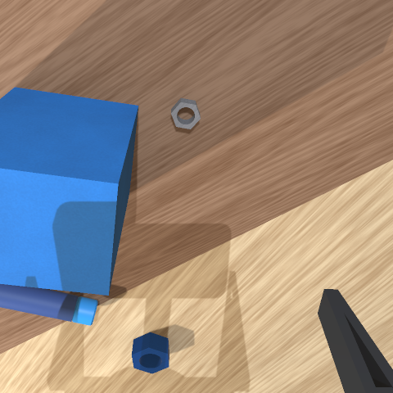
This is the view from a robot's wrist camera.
- Not the pixel distance, the real one: how far is the nut at column 185, row 122 from the marker at column 13, row 296, in m? Roughly is fine.
- My estimate is 0.15 m.
- What depth would a depth sensor at the camera report for the block at column 37, row 191, in m? Roughly is fine.
- 0.13 m, roughly.
- Quick one: depth of the nut at column 185, row 122, in m? Roughly is fine.
- It's 0.20 m away.
- Tell me whether the spot at column 252, row 124 is closer to the camera than the marker at column 13, row 296.
- yes
- What depth does the camera see the spot at column 330, row 173 at, in m? Roughly is fine.
- Its depth is about 0.22 m.
- Compute the depth of the spot at column 179, row 215 in camera coordinates. [m] Roughly is fine.
- The camera is 0.23 m from the spot at column 179, row 215.
